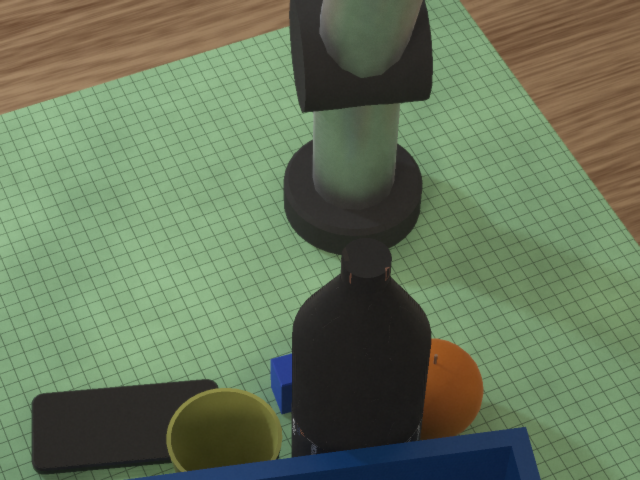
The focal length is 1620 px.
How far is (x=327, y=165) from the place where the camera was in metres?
1.30

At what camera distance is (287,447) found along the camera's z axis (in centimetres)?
123.4

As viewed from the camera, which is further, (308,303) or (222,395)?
(222,395)

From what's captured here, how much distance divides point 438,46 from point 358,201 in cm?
24.5

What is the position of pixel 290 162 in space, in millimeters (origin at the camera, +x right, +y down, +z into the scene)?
(-25, -66, 1370)

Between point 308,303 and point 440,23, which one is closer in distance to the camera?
point 308,303

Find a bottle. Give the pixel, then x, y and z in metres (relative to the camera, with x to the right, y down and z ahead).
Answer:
[359,358], at (0.024, 0.072, 0.980)

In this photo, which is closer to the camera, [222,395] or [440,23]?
[222,395]

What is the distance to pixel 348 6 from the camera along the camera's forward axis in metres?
1.09

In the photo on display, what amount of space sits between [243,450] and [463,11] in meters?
0.55

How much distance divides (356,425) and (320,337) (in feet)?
0.23

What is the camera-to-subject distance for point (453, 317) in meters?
1.31

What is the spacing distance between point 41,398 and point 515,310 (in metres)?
0.39

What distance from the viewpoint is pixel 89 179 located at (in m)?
1.40

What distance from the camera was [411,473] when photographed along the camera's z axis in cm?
104.8

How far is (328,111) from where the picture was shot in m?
1.26

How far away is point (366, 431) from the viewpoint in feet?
3.36

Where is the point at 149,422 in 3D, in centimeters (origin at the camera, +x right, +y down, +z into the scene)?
(-13.0, 14.0, 123.7)
